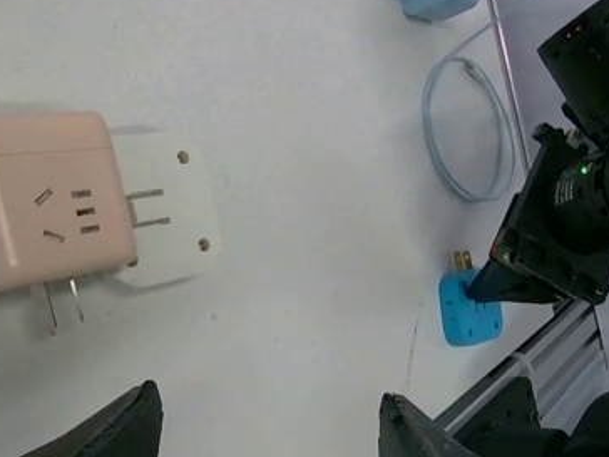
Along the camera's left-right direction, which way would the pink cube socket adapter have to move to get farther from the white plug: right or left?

left

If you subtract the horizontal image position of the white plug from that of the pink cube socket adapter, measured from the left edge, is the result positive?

no

